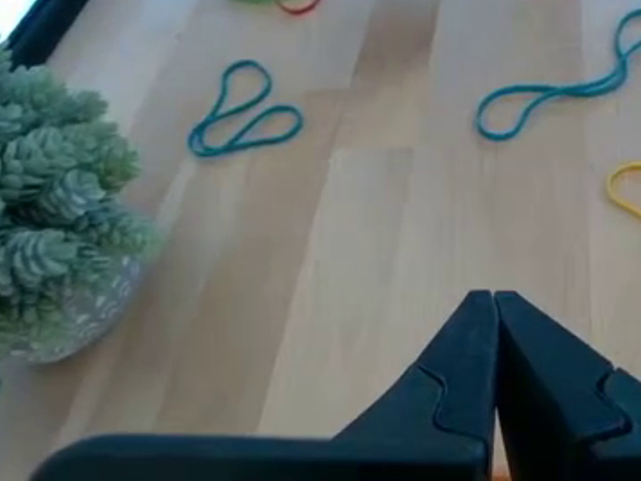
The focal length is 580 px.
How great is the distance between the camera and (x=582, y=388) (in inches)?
2.55

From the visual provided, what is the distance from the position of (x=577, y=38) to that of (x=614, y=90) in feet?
0.163

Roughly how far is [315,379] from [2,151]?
150mm

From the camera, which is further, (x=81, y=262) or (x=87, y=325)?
(x=87, y=325)

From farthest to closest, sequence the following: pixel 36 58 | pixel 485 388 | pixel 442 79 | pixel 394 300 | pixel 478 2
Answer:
pixel 36 58, pixel 478 2, pixel 442 79, pixel 394 300, pixel 485 388

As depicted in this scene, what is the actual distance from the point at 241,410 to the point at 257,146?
157 millimetres

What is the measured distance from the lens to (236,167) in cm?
35.0

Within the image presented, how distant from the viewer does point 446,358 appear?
0.076 meters

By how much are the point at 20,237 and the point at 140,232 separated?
0.159 feet

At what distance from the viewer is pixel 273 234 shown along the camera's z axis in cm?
31.6

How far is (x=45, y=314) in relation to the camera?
0.240 m

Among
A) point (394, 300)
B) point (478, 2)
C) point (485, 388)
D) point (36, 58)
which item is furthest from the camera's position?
point (36, 58)

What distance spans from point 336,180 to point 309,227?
3.2 centimetres

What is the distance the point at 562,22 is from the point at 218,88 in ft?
0.746

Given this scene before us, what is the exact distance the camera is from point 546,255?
26.4 centimetres

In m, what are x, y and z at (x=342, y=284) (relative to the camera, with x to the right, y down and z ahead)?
(0.011, 0.021, 0.288)

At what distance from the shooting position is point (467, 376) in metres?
0.070

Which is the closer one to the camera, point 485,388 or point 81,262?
point 485,388

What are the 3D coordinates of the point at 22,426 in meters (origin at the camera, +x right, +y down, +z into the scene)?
(-0.135, 0.085, 0.297)

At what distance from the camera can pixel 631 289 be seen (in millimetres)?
243

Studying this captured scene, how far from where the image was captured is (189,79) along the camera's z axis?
0.406 metres

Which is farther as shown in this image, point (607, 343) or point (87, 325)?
point (87, 325)

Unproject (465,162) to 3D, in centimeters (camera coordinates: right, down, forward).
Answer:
(7.9, -4.2, 30.6)
